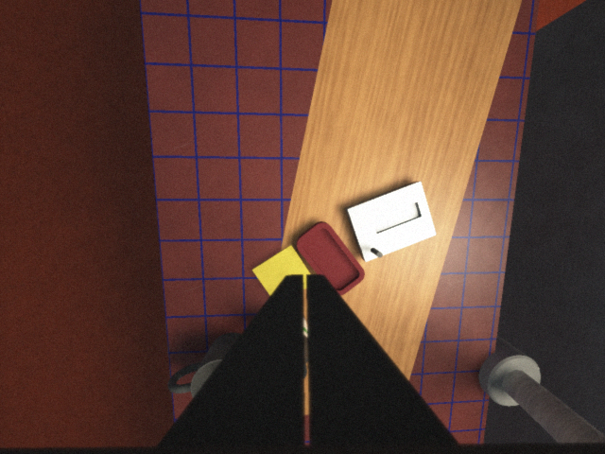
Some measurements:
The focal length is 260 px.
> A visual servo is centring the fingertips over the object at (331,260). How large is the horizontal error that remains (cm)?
approximately 8.5 centimeters
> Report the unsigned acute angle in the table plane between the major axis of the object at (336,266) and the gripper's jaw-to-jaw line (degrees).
approximately 53 degrees
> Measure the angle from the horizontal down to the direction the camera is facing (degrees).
approximately 80 degrees
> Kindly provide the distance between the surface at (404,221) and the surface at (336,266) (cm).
approximately 11.5 centimeters
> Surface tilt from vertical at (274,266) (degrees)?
approximately 90 degrees
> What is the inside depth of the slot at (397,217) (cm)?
approximately 0.9 centimeters
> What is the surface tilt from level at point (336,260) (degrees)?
approximately 0 degrees
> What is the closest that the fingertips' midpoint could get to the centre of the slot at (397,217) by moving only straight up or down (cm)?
approximately 14.8 centimeters
